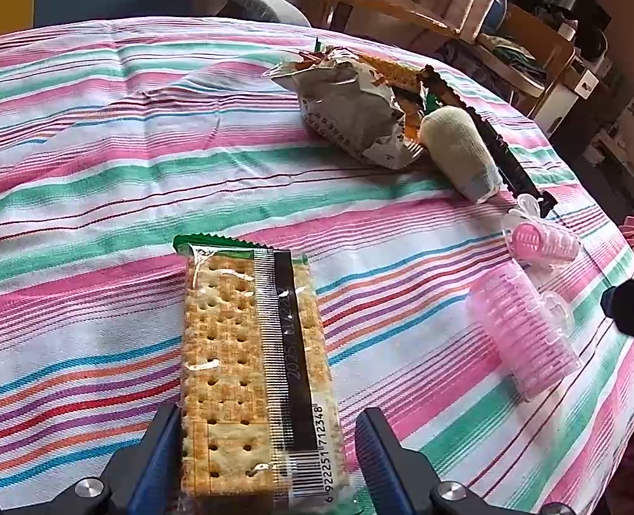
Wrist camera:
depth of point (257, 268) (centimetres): 13.9
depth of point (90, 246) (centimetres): 14.1
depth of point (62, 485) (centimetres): 8.1
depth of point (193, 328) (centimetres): 11.6
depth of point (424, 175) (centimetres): 27.1
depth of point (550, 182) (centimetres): 40.7
